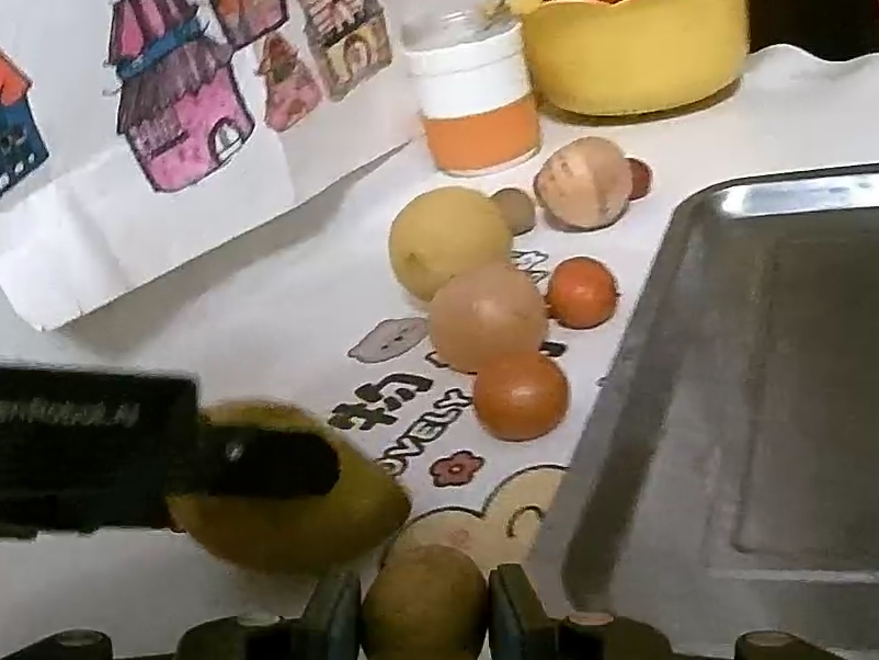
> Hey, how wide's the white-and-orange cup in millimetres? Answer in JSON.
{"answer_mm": 77}
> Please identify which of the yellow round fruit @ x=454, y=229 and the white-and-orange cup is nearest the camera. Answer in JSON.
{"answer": "yellow round fruit"}
